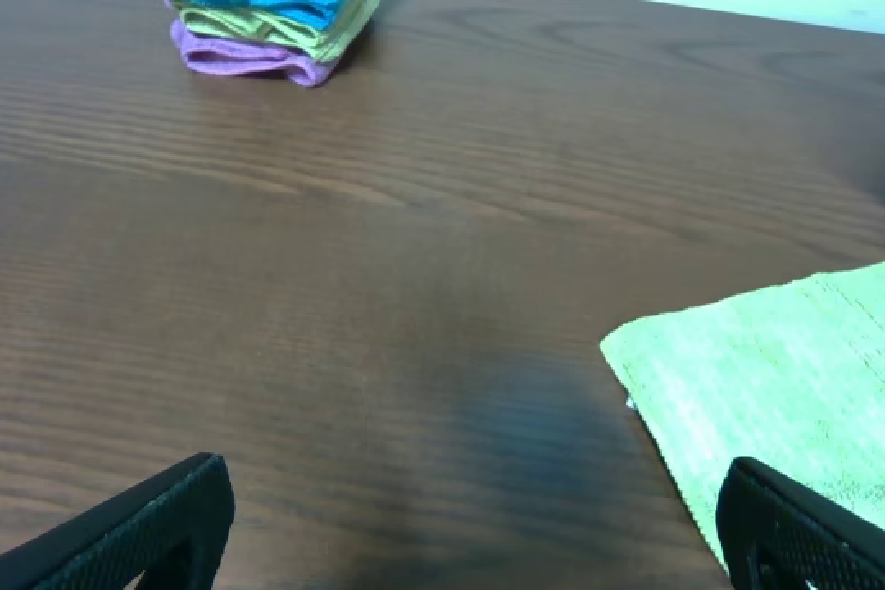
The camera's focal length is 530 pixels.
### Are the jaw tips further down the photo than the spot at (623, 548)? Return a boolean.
false

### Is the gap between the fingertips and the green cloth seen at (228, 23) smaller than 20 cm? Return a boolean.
false

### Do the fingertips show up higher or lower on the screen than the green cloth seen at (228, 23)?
lower

